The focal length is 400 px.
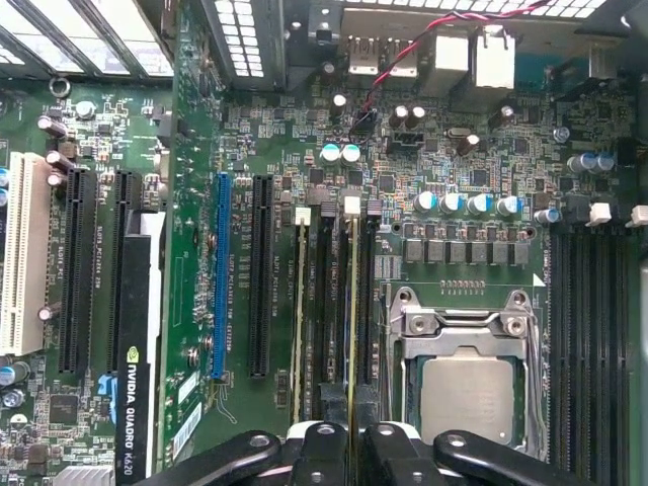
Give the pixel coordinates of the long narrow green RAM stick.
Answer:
(351, 324)

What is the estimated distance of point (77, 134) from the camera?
0.606 feet

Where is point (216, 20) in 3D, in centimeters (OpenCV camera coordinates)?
(-3.6, -7.8, 13.6)

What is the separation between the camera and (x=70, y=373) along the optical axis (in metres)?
0.17

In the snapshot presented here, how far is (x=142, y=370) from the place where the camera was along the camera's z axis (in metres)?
0.12

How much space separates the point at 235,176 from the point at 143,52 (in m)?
0.06

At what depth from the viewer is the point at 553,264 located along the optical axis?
0.20 m

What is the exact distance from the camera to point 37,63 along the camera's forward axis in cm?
17.1

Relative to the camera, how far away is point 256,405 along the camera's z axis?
0.18 metres

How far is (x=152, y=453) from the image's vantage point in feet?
0.38

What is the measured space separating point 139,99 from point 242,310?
110 mm

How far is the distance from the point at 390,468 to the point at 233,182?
13.8cm

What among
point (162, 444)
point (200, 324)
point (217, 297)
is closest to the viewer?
point (162, 444)

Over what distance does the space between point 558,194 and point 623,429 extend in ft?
0.39

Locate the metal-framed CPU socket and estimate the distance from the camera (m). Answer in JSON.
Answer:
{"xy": [466, 365], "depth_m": 0.184}

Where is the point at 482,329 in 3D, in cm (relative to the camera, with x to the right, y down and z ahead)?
(7.5, 3.8, 18.7)

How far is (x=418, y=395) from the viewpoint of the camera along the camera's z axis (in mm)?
184

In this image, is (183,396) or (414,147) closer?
(183,396)

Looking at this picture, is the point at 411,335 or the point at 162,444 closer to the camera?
the point at 162,444
